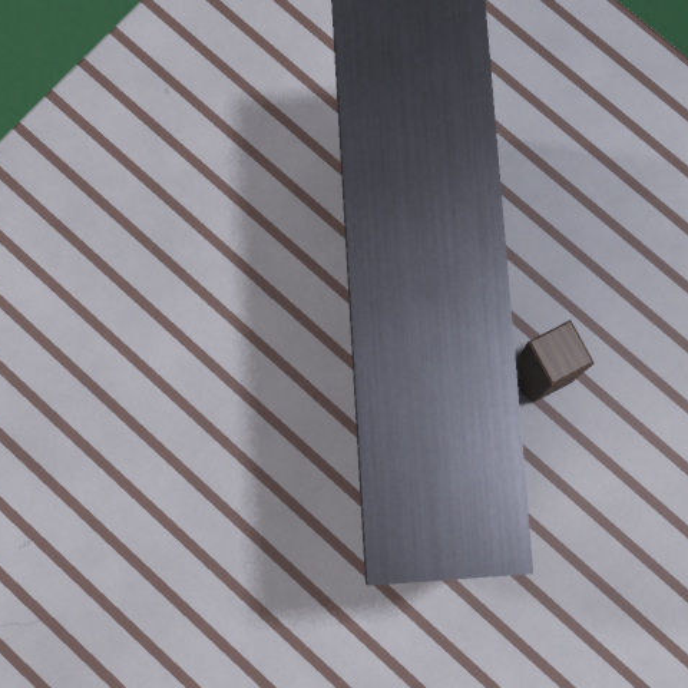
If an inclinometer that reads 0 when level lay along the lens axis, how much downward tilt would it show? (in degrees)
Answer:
80
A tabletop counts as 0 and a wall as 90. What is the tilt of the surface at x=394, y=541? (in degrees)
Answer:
0
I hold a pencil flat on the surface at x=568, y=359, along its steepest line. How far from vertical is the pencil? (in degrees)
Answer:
90
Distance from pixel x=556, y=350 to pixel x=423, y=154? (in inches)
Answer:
4.0
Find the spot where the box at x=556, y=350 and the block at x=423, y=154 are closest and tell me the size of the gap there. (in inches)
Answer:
0.5
